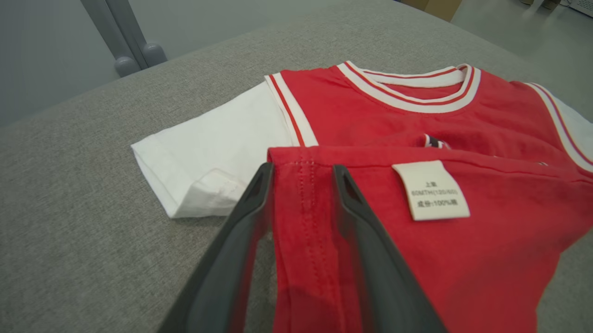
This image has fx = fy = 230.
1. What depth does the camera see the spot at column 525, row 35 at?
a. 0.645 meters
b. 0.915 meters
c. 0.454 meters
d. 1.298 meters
d
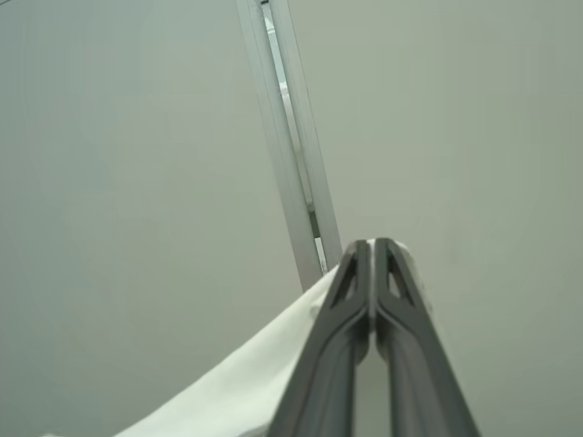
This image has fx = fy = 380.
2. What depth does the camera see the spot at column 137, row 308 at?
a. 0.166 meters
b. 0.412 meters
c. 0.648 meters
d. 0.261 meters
c
